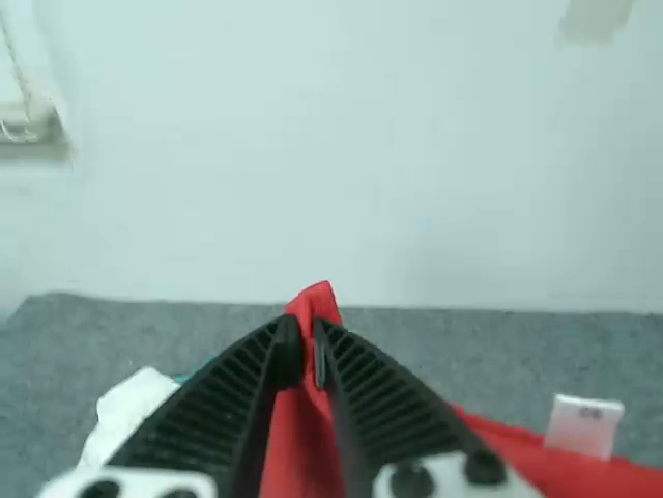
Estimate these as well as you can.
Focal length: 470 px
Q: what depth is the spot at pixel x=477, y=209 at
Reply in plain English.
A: The z-distance from the camera to the spot at pixel x=477, y=209 is 54.1 cm.
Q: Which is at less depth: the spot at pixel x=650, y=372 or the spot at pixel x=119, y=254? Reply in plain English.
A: In the depth comparison of the spot at pixel x=650, y=372 and the spot at pixel x=119, y=254, the closer one is the spot at pixel x=650, y=372.
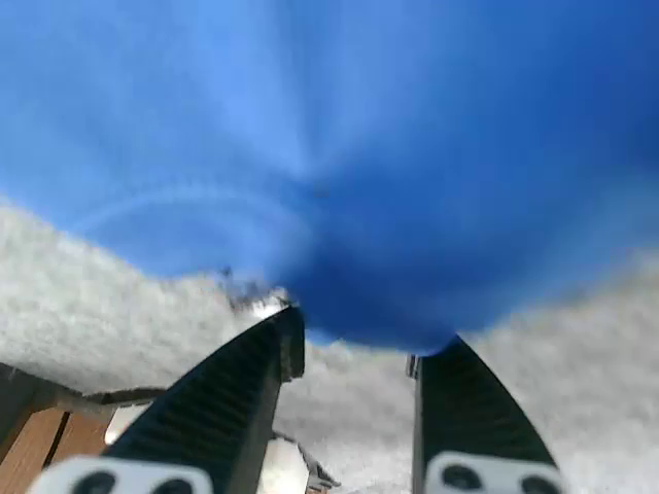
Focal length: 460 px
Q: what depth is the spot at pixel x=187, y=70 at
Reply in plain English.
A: The z-distance from the camera to the spot at pixel x=187, y=70 is 8.7 cm.
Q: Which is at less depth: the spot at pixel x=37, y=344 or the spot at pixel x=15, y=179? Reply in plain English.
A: In the depth comparison of the spot at pixel x=37, y=344 and the spot at pixel x=15, y=179, the closer one is the spot at pixel x=15, y=179.
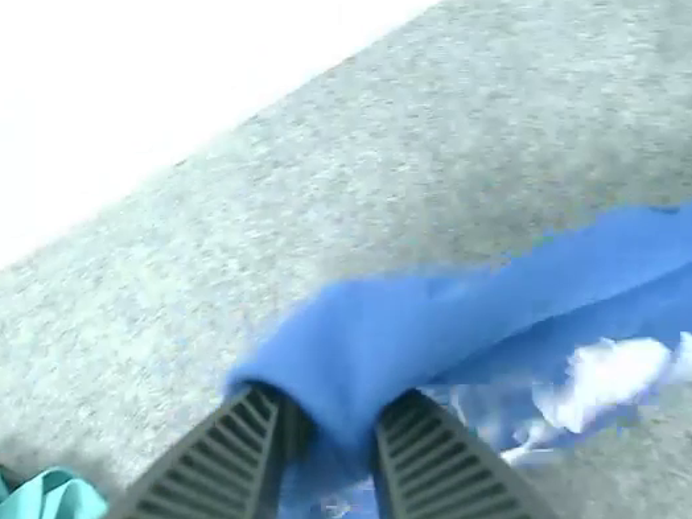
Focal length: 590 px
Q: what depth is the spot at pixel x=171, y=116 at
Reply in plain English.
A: The z-distance from the camera to the spot at pixel x=171, y=116 is 40.9 cm.
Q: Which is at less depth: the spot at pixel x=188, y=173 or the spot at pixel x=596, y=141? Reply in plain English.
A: In the depth comparison of the spot at pixel x=188, y=173 and the spot at pixel x=596, y=141, the closer one is the spot at pixel x=596, y=141.
